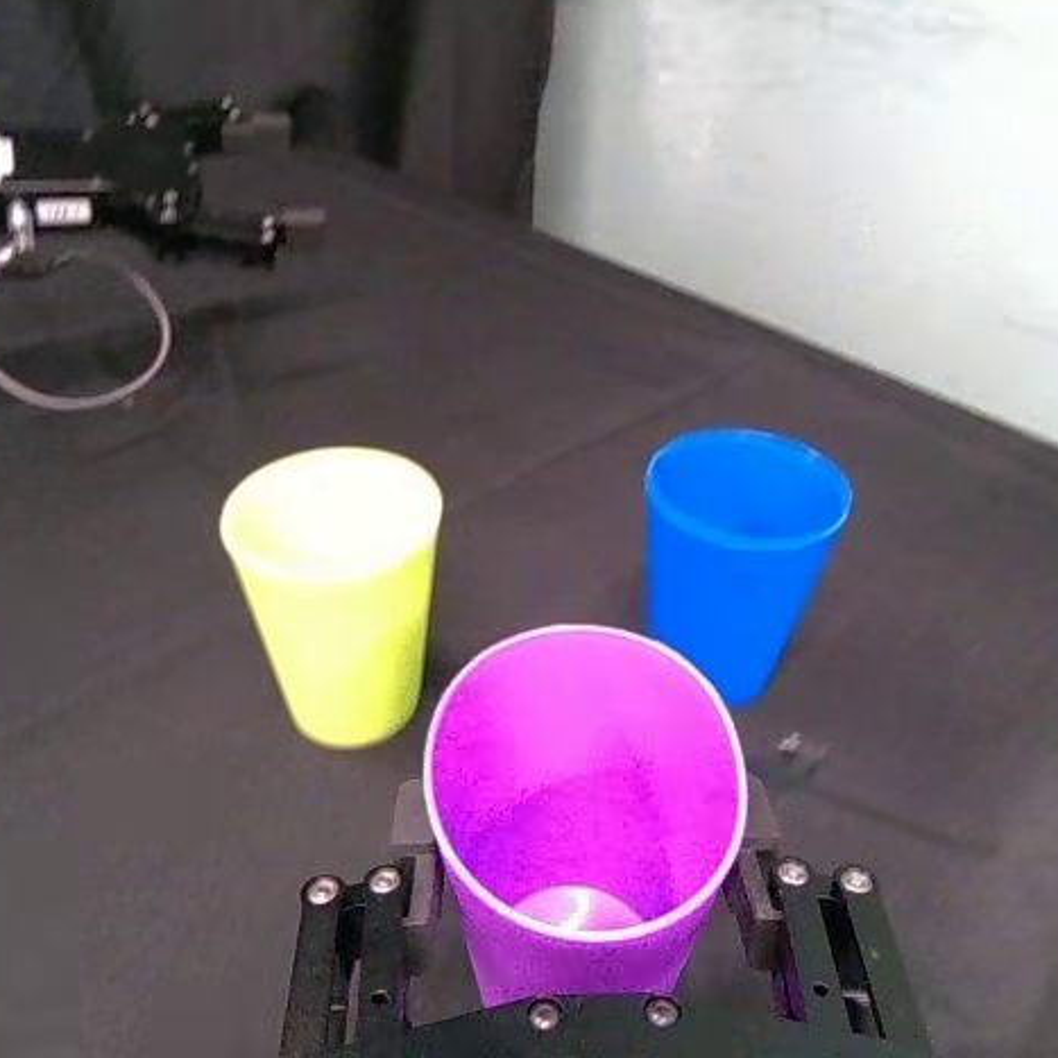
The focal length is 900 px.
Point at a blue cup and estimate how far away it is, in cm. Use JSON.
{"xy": [748, 508], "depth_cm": 32.1}
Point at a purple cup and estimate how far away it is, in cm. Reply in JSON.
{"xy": [583, 753], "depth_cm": 18.6}
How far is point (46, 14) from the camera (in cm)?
72.2
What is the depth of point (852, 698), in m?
0.321
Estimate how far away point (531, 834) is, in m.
0.199
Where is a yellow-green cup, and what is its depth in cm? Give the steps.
Position in the image: (329, 531)
Edge pixels: (330, 449), (330, 746)
Size in pixels = 746 - 449 = 297 px
Actual size: about 9.7 cm
Distance from the camera = focal length * actual size / size in pixels = 900 * 9.7 / 297 = 29.4 cm
